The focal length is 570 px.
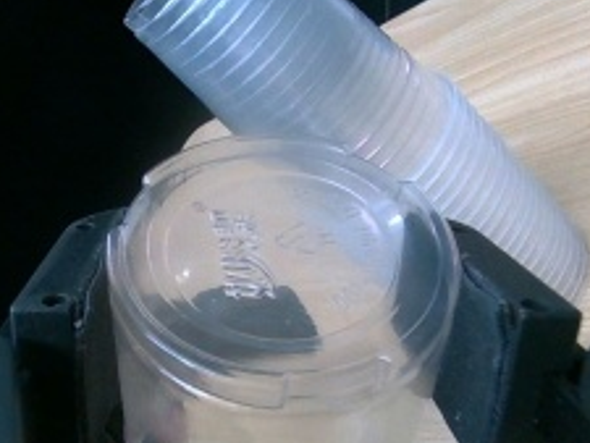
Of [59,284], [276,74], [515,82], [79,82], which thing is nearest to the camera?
[59,284]

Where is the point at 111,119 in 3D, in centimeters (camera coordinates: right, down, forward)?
(-37.7, -21.1, 113.3)

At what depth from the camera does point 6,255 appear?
1022 millimetres

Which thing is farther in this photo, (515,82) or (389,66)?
(515,82)

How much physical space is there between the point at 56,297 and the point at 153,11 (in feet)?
0.380

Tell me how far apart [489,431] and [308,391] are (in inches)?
1.05

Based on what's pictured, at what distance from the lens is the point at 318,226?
0.095 metres

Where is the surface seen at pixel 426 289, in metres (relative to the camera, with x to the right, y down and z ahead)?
(0.019, 0.010, 0.089)

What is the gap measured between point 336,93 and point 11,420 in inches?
5.40

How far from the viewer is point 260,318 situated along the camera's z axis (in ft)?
0.275

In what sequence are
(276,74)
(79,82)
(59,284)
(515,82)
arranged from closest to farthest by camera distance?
(59,284) < (276,74) < (515,82) < (79,82)

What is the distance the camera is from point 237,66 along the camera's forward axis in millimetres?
167

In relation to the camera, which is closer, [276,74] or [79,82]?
[276,74]

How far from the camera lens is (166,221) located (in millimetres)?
93

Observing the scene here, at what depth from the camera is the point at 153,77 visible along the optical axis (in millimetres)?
1185

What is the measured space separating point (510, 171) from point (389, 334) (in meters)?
0.138

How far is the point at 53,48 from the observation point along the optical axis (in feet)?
3.452

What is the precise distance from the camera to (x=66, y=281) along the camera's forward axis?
0.077 m

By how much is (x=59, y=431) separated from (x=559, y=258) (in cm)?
19.4

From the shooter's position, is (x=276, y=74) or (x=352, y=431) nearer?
(x=352, y=431)

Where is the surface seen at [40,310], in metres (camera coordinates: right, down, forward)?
(-0.033, 0.011, 0.069)

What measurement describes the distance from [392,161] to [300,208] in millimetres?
89

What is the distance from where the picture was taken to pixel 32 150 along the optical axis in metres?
1.042
